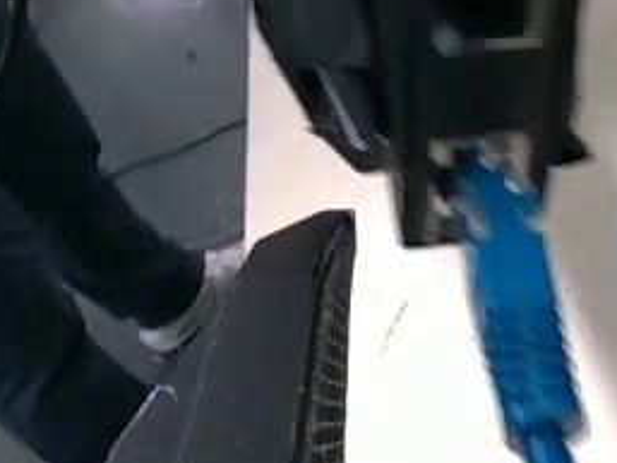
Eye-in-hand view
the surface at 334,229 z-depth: 3.6 inches.
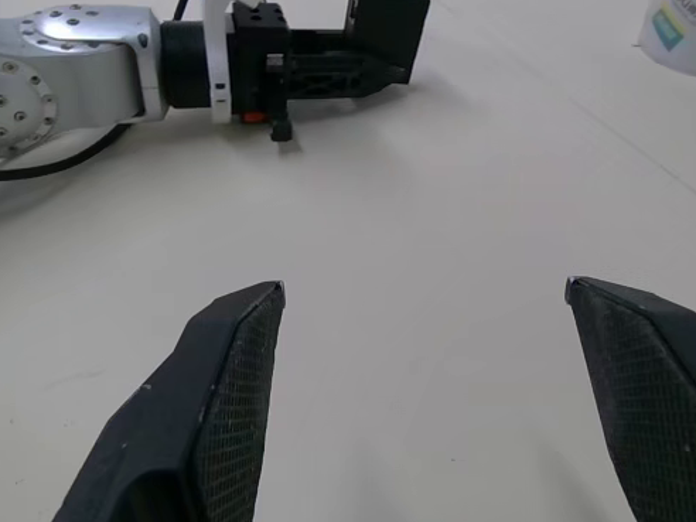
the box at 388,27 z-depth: 12.5 inches.
